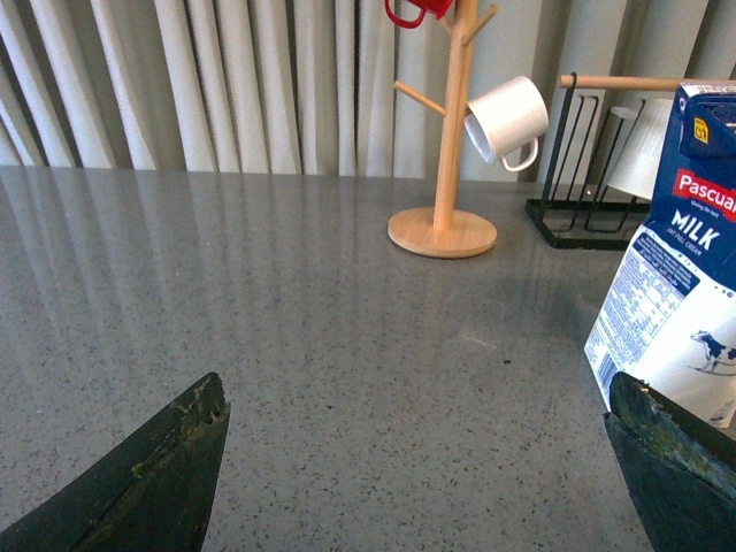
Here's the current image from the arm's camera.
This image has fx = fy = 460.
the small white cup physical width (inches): 3.1
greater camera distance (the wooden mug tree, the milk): wooden mug tree
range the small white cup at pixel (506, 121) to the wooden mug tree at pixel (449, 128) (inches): 2.2
